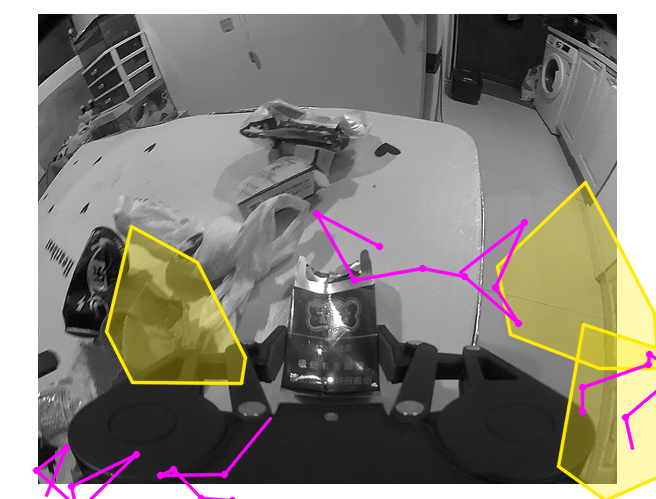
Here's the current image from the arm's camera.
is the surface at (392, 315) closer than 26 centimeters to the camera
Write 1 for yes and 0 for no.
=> 1
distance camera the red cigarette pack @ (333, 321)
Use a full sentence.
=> From the viewpoint of this photo, the red cigarette pack @ (333, 321) is 14.0 centimeters away.
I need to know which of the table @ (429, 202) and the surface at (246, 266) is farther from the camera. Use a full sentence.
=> In this photo, of the table @ (429, 202) and the surface at (246, 266), the more distant one is the table @ (429, 202).
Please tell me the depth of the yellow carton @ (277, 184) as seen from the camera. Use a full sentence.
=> The scene depth at the yellow carton @ (277, 184) is 20.9 centimeters.
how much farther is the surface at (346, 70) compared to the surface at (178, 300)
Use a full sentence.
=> Depth-wise, the surface at (346, 70) exceeds the surface at (178, 300) by 52.7 centimeters.
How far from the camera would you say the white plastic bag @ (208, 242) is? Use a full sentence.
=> The camera sees the white plastic bag @ (208, 242) at a depth of 18.4 centimeters.
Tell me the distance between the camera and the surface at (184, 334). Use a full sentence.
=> The distance from the camera to the surface at (184, 334) is 16.1 centimeters.
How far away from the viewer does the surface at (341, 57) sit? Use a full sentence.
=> Relative to the camera, the surface at (341, 57) sits at a depth of 66.9 centimeters.
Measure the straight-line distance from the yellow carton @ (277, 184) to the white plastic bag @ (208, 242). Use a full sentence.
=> The estimated distance from the white plastic bag @ (208, 242) to the yellow carton @ (277, 184) is 7.2 centimeters.
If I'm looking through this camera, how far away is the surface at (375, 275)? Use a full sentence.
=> The surface at (375, 275) sits 19.6 centimeters from the camera.
